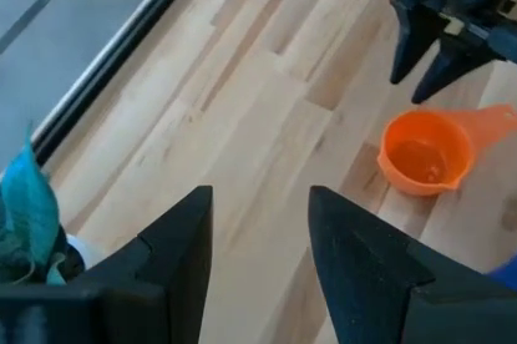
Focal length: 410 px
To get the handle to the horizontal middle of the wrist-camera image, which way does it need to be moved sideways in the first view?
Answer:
Left
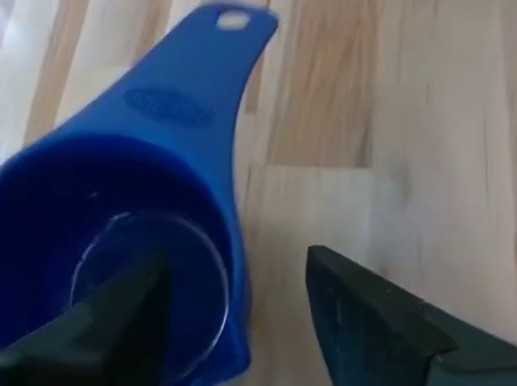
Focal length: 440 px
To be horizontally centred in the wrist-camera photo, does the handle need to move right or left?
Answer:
Right
